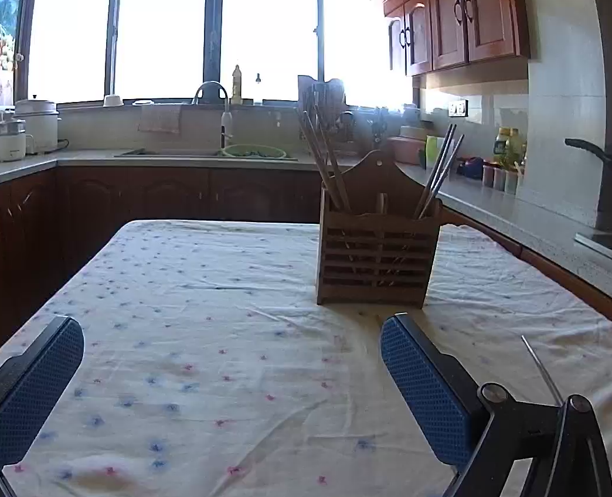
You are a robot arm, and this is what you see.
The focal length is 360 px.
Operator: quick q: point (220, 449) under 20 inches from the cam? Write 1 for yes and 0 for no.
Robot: 1
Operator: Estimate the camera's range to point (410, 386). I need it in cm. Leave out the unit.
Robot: 9.9
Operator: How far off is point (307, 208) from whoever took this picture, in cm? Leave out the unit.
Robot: 154.6
